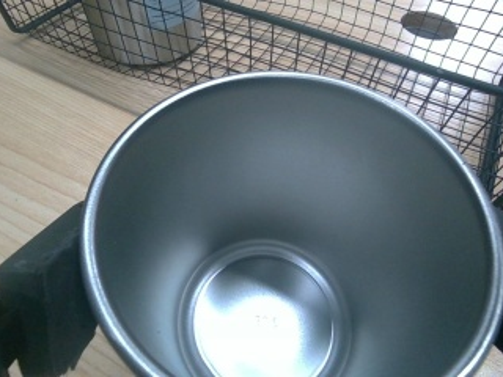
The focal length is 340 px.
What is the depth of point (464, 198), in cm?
7.2
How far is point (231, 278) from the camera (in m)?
0.113
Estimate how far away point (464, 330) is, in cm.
6.3
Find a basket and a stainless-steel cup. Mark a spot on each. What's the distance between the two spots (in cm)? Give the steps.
Basket: at (473, 58), depth ≈ 27.8 cm
Stainless-steel cup: at (293, 244), depth ≈ 11.6 cm
Gap in the image plane ≈ 21.1 cm
Depth gap = 27.8 − 11.6 = 16.2 cm
Distance = √(gap in the image plane² + depth gap²) = √(21.1² + 16.2²) = 26.6 cm
